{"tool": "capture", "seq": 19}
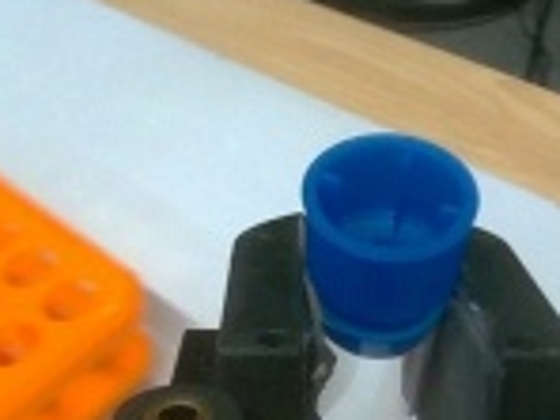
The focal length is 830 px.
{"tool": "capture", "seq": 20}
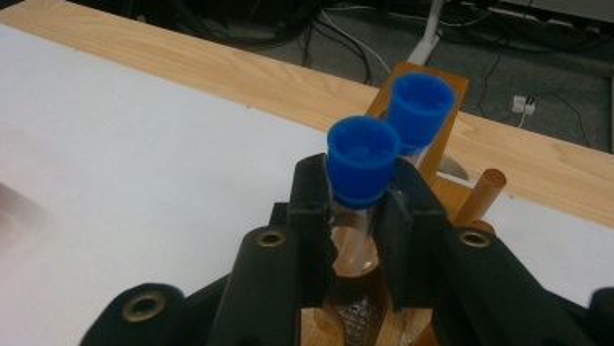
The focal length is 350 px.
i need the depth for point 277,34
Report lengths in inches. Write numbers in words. sixty inches
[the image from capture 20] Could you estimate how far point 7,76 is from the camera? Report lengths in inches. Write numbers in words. twelve inches
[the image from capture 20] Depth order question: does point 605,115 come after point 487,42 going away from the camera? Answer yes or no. no
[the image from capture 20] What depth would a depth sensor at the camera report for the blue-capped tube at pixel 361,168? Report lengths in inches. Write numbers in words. three inches
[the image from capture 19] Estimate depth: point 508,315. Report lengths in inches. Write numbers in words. three inches
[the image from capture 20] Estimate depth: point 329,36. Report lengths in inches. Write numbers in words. sixty-two inches
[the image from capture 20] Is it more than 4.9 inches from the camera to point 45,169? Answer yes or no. yes
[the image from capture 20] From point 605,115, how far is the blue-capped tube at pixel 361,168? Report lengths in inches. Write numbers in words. sixty-two inches
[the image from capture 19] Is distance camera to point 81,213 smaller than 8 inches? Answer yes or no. no
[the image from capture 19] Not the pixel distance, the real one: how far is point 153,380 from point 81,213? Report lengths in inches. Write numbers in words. four inches
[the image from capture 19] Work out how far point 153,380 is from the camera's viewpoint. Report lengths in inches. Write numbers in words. eleven inches
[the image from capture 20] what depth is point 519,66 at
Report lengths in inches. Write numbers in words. fifty-six inches
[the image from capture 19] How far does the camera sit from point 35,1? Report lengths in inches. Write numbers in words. twenty inches
